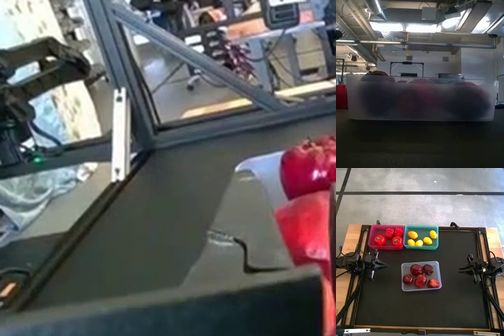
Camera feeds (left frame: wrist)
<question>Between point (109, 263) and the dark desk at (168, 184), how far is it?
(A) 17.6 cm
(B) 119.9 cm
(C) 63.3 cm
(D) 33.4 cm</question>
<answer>A</answer>
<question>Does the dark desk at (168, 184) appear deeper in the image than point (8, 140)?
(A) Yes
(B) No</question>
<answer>B</answer>
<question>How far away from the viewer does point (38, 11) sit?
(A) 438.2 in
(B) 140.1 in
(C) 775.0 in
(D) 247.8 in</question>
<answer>B</answer>
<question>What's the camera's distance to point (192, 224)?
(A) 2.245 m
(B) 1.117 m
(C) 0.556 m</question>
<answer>C</answer>
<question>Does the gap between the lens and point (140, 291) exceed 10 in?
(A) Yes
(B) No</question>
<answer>A</answer>
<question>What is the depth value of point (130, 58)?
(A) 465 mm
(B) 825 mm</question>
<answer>B</answer>
